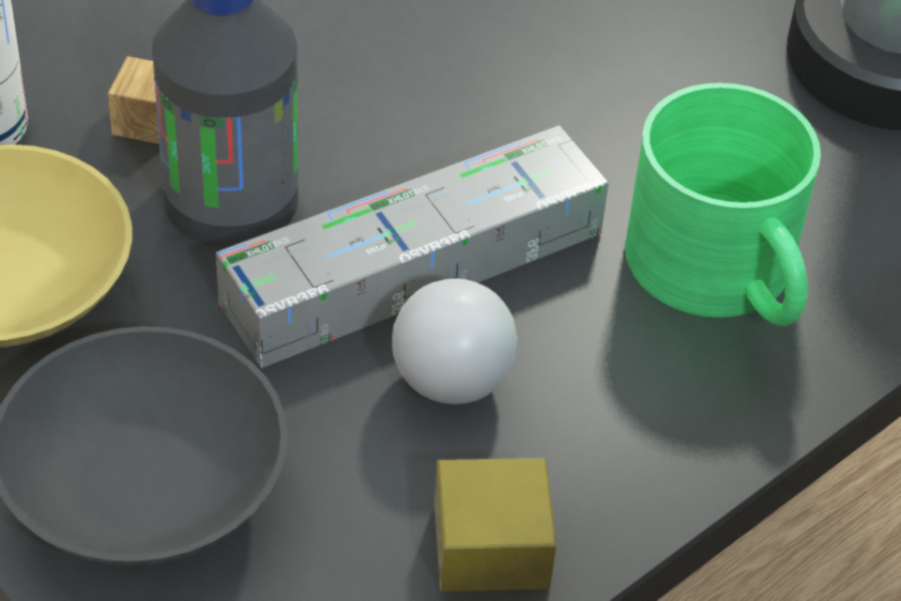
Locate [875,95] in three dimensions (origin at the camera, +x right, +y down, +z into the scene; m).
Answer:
(0.219, -0.106, 1.068)

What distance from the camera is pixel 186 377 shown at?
3.064 ft

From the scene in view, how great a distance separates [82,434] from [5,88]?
19.4 centimetres

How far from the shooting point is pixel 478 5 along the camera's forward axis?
1138mm

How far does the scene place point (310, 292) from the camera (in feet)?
3.09

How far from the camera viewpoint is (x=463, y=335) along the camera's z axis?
2.987ft

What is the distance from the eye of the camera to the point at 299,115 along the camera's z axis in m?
1.07

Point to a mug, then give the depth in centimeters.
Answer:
(719, 237), 95.3 centimeters

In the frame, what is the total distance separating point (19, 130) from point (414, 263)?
0.23 meters

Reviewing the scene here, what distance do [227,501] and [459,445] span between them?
0.11m

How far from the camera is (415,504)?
2.992 feet

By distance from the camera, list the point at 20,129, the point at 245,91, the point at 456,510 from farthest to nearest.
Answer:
the point at 20,129
the point at 245,91
the point at 456,510

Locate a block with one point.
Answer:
[494, 524]

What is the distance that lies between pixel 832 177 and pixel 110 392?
38.7cm

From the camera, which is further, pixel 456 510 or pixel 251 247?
pixel 251 247

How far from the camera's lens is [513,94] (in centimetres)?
109.1

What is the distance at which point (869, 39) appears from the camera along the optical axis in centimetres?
107.8

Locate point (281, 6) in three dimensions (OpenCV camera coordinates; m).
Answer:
(-0.092, -0.161, 1.129)

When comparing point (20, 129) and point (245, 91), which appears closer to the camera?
point (245, 91)
